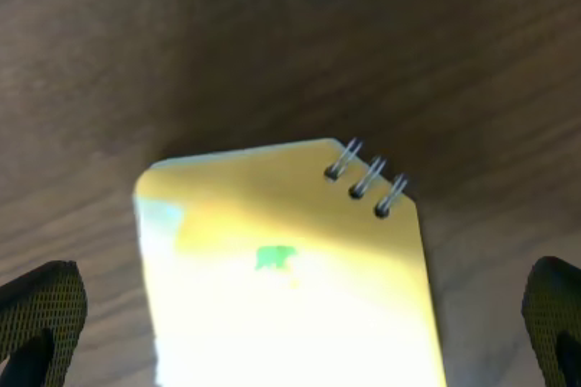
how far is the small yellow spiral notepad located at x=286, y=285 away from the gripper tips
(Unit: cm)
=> 4
